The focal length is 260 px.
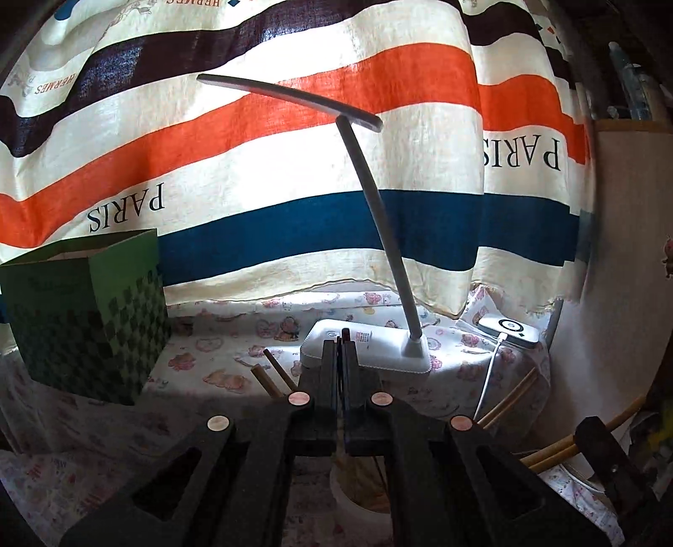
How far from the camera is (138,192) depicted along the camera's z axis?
0.243m

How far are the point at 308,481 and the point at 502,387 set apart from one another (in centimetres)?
28.0

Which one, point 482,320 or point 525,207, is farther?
point 482,320

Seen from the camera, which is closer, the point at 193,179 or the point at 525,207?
the point at 525,207

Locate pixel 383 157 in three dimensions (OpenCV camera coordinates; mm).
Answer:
(45, -115, 219)

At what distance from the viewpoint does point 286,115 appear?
0.230 m

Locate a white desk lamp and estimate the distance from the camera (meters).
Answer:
(366,349), 0.246 meters

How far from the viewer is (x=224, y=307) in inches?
11.35

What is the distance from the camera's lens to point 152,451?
0.626 ft

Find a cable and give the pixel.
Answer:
[494, 355]

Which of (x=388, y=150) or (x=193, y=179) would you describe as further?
(x=193, y=179)

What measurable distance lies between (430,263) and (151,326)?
280mm

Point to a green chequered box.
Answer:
(84, 320)

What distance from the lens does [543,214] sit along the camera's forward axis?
18.5 centimetres

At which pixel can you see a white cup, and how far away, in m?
(362, 492), 0.159 m

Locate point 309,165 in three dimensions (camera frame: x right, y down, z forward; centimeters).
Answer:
(-2.7, -12.2, 25.3)

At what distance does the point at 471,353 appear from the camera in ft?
0.906

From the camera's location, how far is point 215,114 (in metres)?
0.236

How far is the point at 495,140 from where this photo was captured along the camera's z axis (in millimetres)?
224

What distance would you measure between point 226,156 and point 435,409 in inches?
14.70

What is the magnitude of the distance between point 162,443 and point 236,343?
15.3 cm
